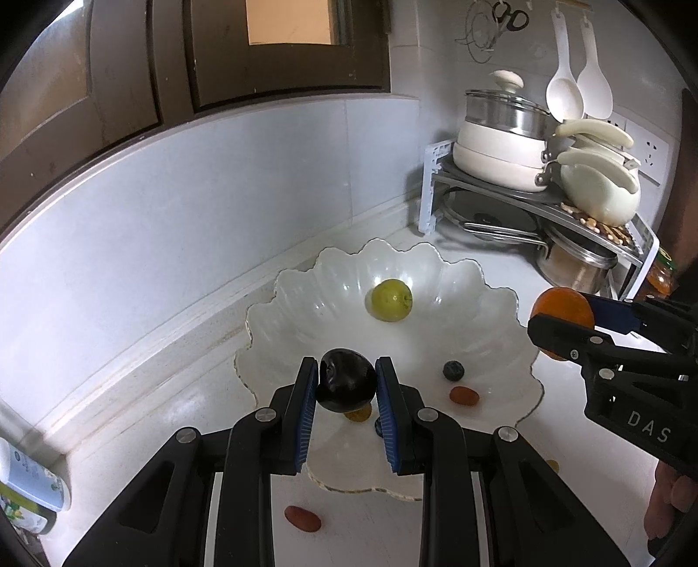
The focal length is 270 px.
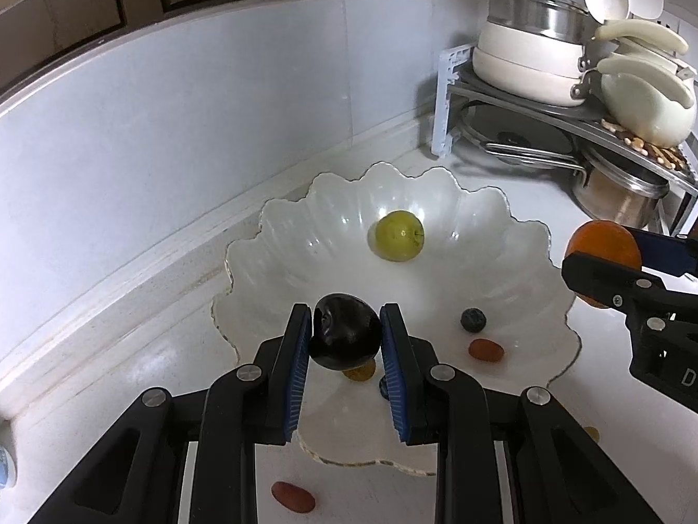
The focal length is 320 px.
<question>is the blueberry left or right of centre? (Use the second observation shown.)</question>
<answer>Right</answer>
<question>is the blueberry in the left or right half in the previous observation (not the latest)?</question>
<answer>Right</answer>
